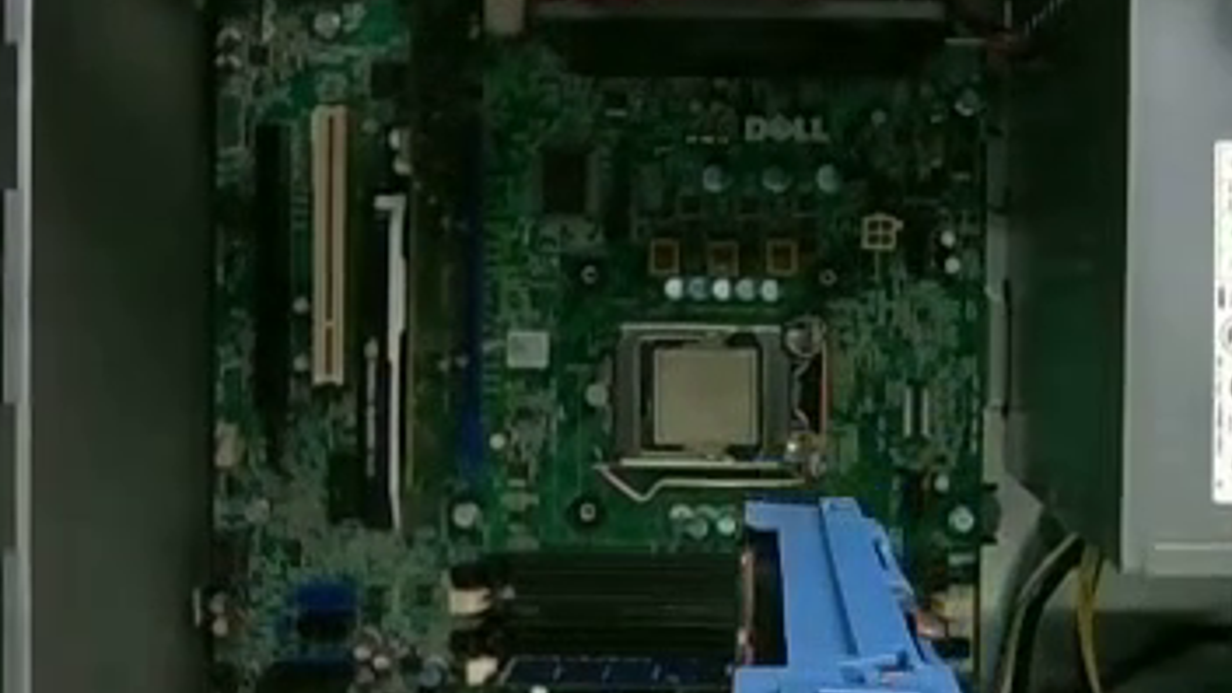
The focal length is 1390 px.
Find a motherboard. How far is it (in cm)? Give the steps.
Location: (558, 306)
Edges: (218, 363), (984, 372)
Size in the image = √((984 - 218)² + (372 - 363)²) = 766 px
True size ≈ 24.1 cm
Distance from the camera = focal length · true size / size in the image = 1390 · 24.1 / 766 = 43.7 cm
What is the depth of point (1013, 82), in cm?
43.6
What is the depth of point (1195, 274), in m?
0.295
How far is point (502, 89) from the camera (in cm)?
43.6
